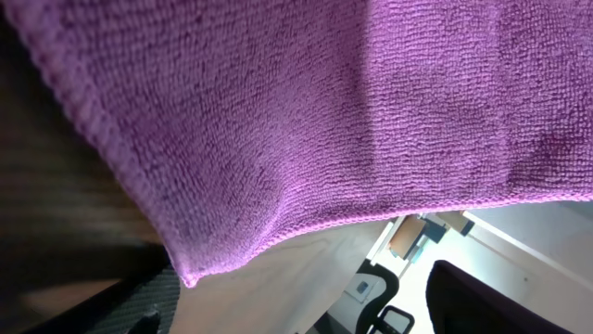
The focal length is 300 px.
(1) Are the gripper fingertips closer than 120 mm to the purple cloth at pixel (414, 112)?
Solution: Yes
